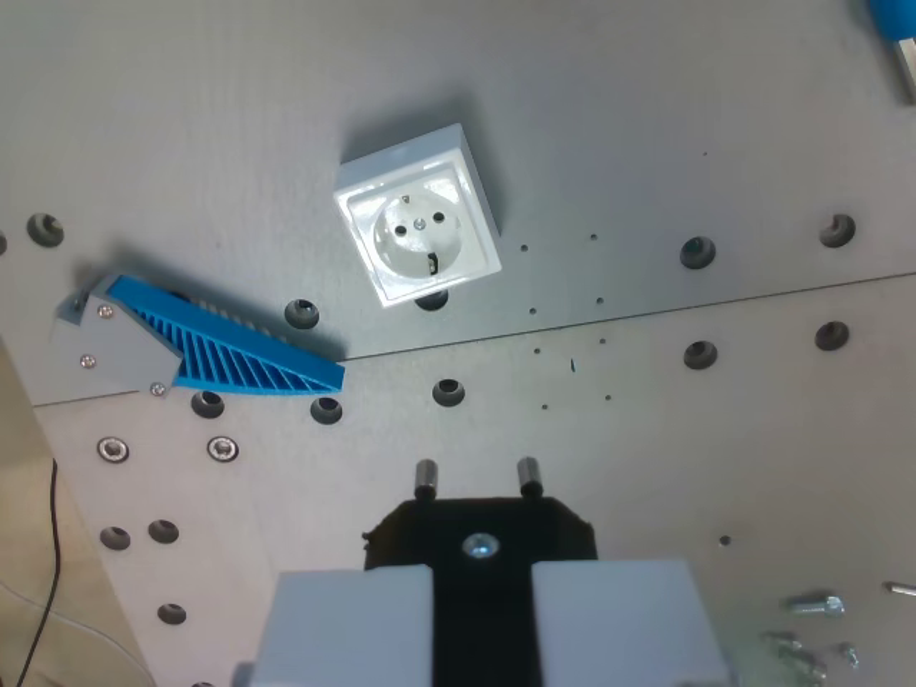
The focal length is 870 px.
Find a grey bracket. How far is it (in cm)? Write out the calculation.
Position in the image: (100, 337)
Opposite edges: (66, 299), (143, 389)
Apparent size = √((143 − 66)² + (389 − 299)²) = 118 px
Real size ≈ 5.8 cm
Depth = focal length × real size ÷ apparent size = 870 × 5.8 ÷ 118 = 42.8 cm
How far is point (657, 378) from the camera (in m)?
0.49
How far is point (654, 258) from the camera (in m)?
0.46
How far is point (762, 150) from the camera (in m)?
0.43
